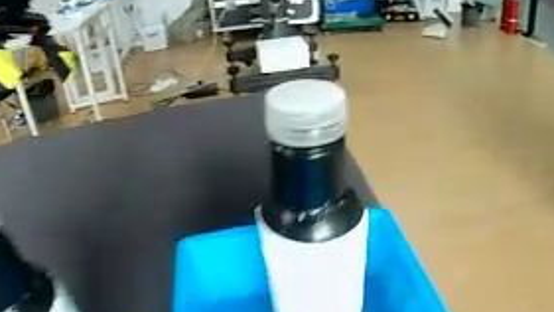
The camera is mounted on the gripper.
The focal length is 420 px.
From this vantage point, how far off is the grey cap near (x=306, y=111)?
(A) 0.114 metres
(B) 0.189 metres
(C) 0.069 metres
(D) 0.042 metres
(B) 0.189 metres
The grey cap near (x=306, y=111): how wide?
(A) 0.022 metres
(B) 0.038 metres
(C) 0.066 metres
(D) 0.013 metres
(B) 0.038 metres
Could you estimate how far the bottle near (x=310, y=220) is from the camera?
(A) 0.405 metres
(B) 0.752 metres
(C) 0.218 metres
(C) 0.218 metres
